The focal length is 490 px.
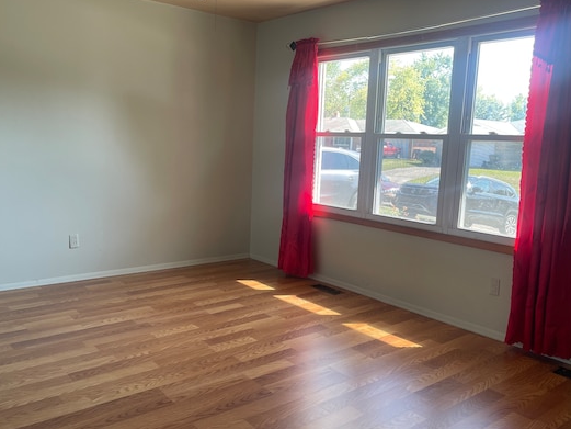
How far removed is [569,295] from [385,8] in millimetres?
2575

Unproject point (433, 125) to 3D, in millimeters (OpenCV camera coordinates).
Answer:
(1139, -684, 3787)

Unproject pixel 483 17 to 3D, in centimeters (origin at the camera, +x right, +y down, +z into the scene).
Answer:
(137, -136, 338)

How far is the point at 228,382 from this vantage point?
8.92ft

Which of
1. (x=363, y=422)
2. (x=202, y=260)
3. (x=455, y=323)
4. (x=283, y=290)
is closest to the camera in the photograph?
(x=363, y=422)

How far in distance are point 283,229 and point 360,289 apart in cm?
99

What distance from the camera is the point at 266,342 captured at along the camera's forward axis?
128 inches

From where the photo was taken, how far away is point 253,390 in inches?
104

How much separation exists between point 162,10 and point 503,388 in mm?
4174

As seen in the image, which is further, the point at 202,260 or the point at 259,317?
the point at 202,260

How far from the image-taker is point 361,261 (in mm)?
4383

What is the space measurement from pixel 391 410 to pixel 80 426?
1477 millimetres

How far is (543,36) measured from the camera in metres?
3.02

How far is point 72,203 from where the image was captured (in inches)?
171

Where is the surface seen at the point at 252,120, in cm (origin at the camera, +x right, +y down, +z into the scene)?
(-36, -104, 541)

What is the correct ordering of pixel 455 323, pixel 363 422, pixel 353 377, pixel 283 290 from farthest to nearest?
pixel 283 290, pixel 455 323, pixel 353 377, pixel 363 422

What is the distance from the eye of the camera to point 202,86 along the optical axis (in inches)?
197

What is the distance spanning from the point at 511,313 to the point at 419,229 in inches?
37.2

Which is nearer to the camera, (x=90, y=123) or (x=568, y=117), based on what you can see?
(x=568, y=117)

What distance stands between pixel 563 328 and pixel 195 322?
241 cm

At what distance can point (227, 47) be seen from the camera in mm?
5102

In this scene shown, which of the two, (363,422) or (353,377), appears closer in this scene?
(363,422)

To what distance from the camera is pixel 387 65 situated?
4.10 metres
